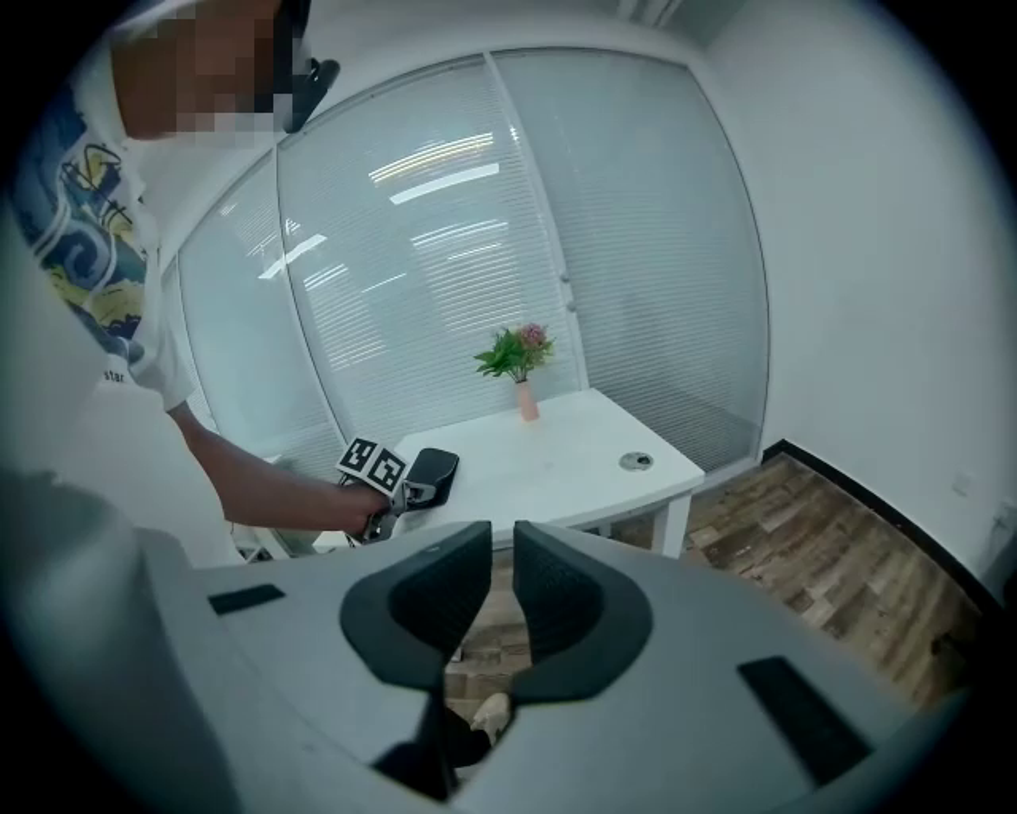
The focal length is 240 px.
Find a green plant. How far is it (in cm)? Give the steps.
Location: (525, 348)
Edges: (493, 375), (541, 327)
Apparent span = sqrt((541 - 493)**2 + (375 - 327)**2) = 68 px
Physical span ~ 21.1 cm
Depth = focal length * physical span / apparent span = 240 * 21.1 / 68 = 74.5 cm
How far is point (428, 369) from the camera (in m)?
0.930
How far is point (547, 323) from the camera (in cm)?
87.6
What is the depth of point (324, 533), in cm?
45.3
